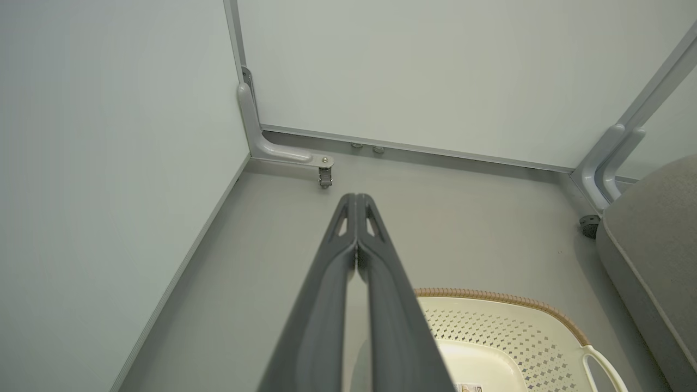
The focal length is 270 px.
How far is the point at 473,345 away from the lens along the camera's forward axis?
47.9 cm

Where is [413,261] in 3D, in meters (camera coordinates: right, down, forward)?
(0.150, 0.126, 0.617)

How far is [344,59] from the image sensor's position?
2.118ft

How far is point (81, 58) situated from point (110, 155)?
0.099 meters

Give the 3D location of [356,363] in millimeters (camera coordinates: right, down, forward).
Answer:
(13, 274, 458)

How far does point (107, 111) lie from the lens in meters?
0.275

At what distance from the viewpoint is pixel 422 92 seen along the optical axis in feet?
2.240

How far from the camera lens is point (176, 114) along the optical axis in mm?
391

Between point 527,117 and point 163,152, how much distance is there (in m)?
0.829

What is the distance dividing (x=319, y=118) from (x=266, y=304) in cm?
52.3

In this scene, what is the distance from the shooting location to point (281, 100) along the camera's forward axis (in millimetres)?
741

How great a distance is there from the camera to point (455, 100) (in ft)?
2.257

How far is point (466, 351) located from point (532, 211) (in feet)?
1.647

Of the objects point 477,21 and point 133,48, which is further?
point 477,21

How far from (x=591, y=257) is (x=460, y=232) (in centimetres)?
34.8

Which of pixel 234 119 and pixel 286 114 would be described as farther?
pixel 286 114

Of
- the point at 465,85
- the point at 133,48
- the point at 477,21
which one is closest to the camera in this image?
the point at 133,48

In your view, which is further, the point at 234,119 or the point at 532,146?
the point at 532,146

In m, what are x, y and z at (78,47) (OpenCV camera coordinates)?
(-0.257, -0.151, 0.230)

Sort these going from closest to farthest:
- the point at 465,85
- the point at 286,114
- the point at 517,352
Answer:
1. the point at 517,352
2. the point at 465,85
3. the point at 286,114

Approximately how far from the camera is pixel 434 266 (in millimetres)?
612

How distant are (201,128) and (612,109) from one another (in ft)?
3.179

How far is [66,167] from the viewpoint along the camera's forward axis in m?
0.236
